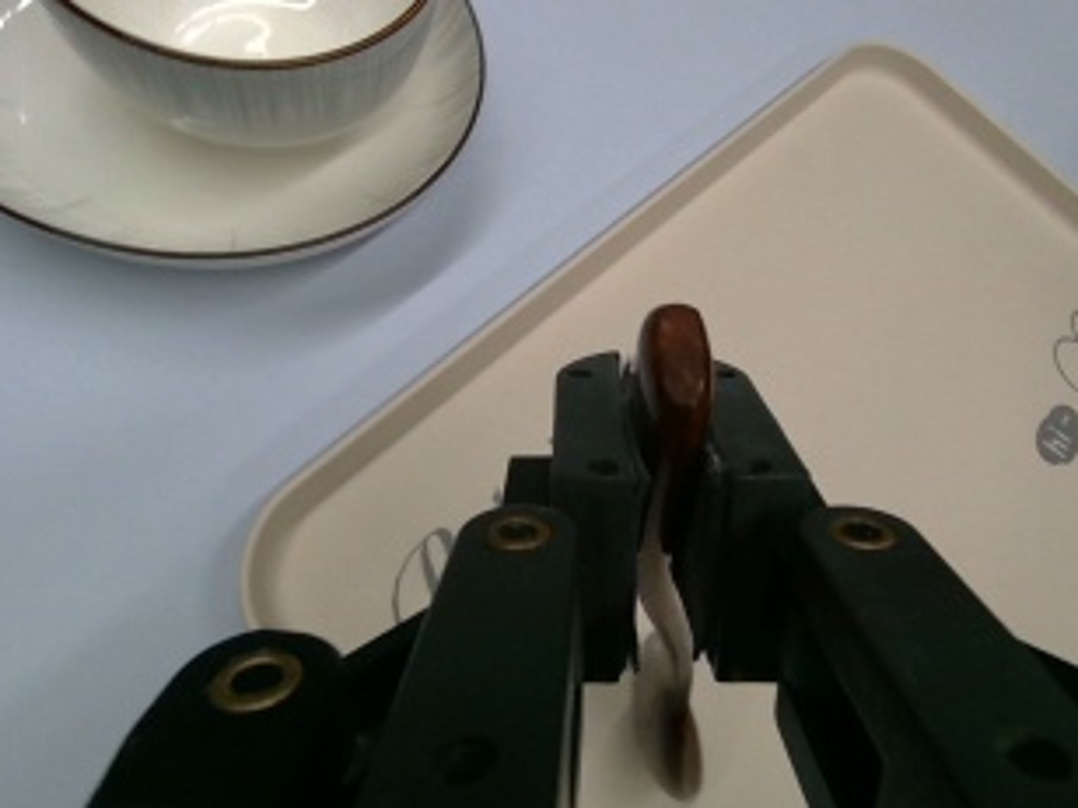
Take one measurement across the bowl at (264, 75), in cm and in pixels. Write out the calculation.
True size: about 8.3 cm
Edge pixels: (96, 73), (407, 73)
Size in the image = 407 - 96 = 311 px
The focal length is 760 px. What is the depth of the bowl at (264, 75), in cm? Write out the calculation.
Distance from the camera = focal length * true size / size in the image = 760 * 8.3 / 311 = 20.3 cm
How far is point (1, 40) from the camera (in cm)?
24.3
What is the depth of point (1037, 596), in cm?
27.8
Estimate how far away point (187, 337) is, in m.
0.236
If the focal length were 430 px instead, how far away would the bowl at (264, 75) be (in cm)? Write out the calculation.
Distance from the camera = focal length * true size / size in the image = 430 * 8.3 / 311 = 11.5 cm
